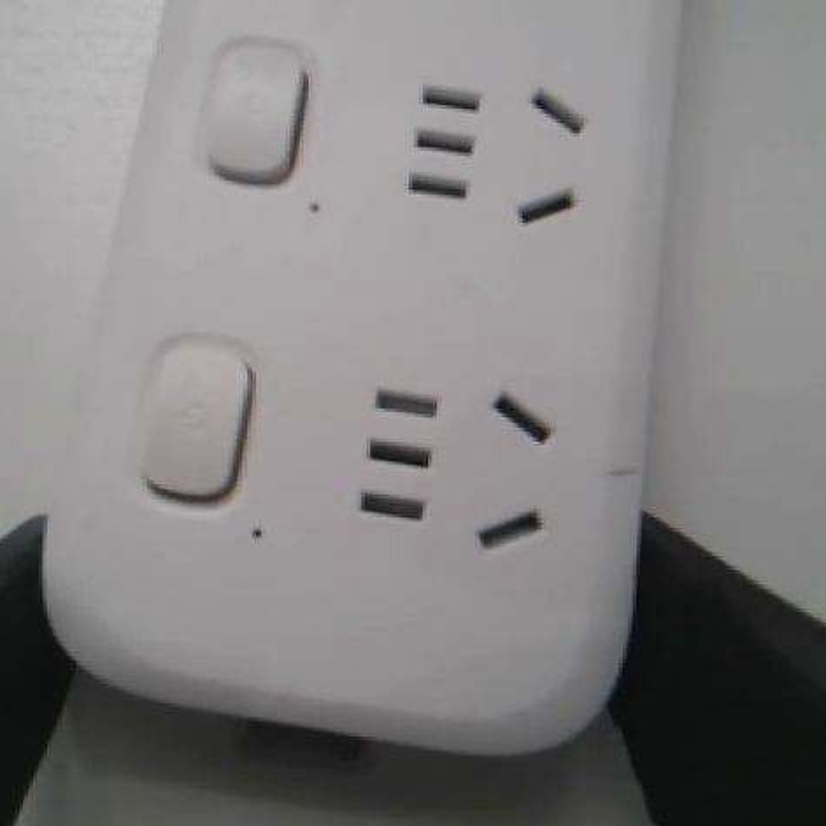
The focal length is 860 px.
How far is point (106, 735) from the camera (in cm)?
12.2
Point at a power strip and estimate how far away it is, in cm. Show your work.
Position in the image: (369, 614)
Edges: (94, 339), (648, 383)
Apparent size = sqrt((648 - 94)**2 + (383 - 339)**2) = 556 px
Physical size ~ 6.5 cm
Distance = focal length * physical size / apparent size = 860 * 6.5 / 556 = 10.1 cm
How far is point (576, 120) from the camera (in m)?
0.108
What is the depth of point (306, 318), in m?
0.100
